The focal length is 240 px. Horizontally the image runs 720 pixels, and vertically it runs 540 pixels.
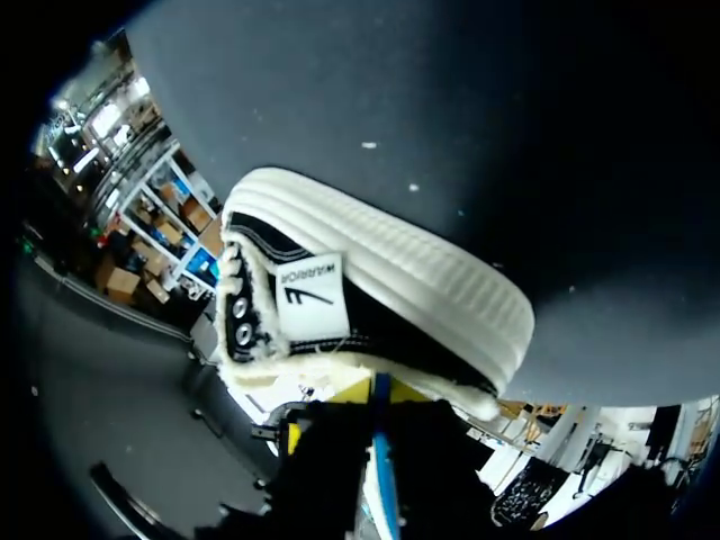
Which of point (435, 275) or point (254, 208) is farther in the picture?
point (254, 208)

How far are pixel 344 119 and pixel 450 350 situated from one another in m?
0.092

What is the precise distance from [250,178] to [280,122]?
0.072m

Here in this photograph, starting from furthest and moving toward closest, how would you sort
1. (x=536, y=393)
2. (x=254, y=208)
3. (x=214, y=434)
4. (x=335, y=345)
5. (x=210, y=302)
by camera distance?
(x=210, y=302) > (x=214, y=434) > (x=536, y=393) > (x=254, y=208) > (x=335, y=345)

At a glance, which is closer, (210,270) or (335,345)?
(335,345)

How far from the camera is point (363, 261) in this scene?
0.313 feet

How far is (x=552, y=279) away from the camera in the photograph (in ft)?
0.220

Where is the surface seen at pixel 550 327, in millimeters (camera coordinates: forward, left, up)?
(87, -82, -19)

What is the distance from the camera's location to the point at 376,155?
0.254 feet

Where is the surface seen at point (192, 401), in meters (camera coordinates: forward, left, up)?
(2.676, 3.008, -1.866)

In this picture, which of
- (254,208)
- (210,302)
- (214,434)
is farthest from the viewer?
(210,302)

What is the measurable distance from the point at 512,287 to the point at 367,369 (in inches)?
2.61

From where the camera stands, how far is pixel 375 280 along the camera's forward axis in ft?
0.302

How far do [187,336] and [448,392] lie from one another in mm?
4539

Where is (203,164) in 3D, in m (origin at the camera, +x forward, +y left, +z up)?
(0.266, 0.278, 0.198)

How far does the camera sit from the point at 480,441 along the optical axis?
7.846ft

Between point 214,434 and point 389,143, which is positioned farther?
point 214,434

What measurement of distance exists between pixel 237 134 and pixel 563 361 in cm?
25.6

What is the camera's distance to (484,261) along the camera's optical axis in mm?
87

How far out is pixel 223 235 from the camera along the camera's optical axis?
0.507ft

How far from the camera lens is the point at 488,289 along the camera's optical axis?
0.272 feet

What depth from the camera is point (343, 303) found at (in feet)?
0.302

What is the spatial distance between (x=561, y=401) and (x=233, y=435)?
4.085 metres
